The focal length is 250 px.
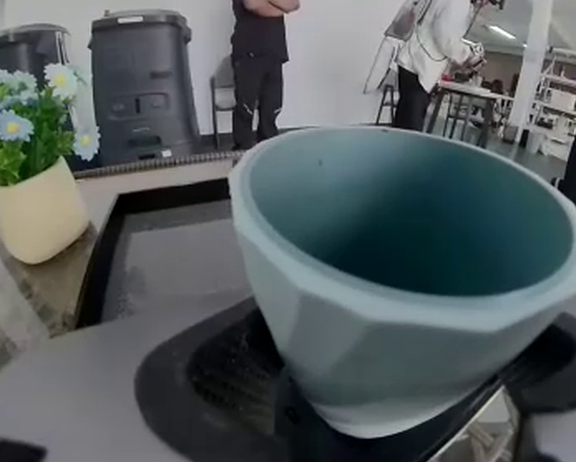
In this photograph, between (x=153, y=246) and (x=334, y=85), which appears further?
(x=334, y=85)

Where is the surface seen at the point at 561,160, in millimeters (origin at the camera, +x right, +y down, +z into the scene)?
(3743, -777, 2020)

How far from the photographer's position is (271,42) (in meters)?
1.34

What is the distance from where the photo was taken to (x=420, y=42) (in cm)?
104.0

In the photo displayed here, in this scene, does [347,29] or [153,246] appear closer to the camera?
[153,246]

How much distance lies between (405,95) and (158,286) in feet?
5.39

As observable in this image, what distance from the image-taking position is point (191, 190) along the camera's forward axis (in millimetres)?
297

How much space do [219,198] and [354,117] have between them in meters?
2.70

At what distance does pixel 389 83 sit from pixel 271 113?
1.41 meters

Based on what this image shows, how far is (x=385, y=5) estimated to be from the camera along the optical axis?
1874mm

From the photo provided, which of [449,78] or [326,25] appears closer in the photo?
[449,78]

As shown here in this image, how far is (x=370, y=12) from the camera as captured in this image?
1893mm

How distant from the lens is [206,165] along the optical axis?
0.39 metres

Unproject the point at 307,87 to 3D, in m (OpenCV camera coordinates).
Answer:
(0.123, -1.386, 2.219)

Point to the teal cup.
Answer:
(404, 256)

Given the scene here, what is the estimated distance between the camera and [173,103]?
137.6 cm

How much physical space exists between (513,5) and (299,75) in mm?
3979

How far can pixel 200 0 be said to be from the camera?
1.52m
